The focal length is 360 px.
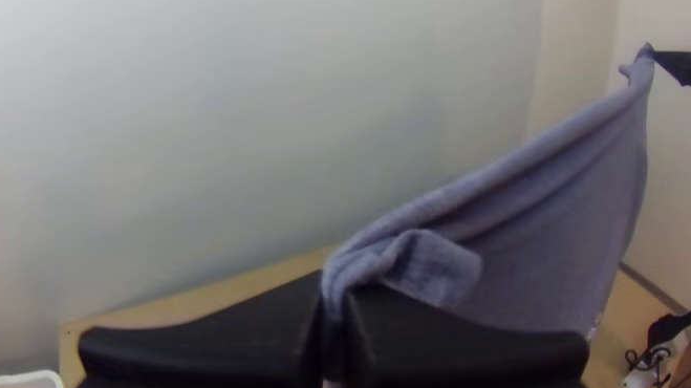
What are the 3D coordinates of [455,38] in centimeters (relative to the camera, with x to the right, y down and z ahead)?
(26.5, -36.8, 77.8)

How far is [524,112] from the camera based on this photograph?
1.075 meters

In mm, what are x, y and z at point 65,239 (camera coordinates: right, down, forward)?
(-499, 86, 503)

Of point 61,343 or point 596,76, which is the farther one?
point 596,76

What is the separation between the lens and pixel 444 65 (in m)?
0.796

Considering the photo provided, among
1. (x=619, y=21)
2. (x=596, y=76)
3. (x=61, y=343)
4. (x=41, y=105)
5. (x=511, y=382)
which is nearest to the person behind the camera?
(x=511, y=382)

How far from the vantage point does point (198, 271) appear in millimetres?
689

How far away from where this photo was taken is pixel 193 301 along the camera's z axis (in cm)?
67.5

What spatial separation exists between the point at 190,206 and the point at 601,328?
0.888 m

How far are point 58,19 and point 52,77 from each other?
0.291 ft

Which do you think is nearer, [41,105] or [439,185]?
[41,105]

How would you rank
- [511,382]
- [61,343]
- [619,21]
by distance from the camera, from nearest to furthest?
1. [511,382]
2. [61,343]
3. [619,21]

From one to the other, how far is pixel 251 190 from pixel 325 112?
207mm

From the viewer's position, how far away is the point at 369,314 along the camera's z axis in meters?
0.065

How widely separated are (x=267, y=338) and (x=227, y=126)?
1.938 ft

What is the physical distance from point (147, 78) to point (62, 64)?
145 mm

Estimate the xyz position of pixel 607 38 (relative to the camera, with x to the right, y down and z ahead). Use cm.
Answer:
(86.0, -49.6, 86.8)

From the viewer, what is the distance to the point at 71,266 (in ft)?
1.727

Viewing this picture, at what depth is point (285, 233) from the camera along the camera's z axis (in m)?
0.768

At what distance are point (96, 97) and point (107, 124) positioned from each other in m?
0.049

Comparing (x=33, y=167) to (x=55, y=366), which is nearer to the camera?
(x=33, y=167)

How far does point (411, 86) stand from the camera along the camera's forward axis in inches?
30.47

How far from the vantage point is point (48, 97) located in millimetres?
398
